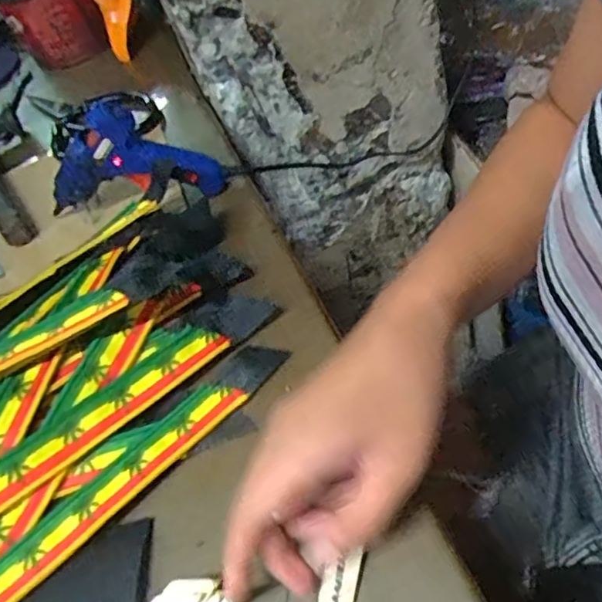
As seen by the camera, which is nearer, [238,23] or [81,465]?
[81,465]

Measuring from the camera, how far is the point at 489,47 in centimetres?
69.7

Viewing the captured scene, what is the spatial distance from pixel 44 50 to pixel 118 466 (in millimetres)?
539

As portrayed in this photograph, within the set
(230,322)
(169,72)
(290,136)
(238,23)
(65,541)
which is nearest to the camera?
(65,541)

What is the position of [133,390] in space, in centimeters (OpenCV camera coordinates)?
(-10.0, 5.4, 36.8)

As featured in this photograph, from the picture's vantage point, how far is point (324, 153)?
548 millimetres

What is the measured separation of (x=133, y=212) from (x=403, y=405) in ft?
0.94

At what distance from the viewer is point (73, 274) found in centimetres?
43.0

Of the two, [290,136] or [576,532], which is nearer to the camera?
[576,532]

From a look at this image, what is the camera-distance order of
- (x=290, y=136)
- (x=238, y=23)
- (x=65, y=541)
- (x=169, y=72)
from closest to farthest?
(x=65, y=541), (x=238, y=23), (x=290, y=136), (x=169, y=72)

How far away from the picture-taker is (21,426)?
355 mm

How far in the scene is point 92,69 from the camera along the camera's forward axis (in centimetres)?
70.7

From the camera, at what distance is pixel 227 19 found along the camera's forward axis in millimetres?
439

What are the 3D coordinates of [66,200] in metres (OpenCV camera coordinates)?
(-0.187, -0.081, 0.486)

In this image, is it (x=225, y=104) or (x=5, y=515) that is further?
(x=225, y=104)

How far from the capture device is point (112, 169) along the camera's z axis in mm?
459

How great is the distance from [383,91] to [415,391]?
0.35 meters

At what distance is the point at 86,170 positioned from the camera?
17.91 inches

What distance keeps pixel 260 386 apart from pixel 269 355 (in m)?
0.02

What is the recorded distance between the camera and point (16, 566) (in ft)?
1.06

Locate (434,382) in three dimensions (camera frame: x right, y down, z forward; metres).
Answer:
(0.058, 0.035, 0.255)

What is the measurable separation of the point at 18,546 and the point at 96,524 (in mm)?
41

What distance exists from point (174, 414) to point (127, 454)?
34 millimetres
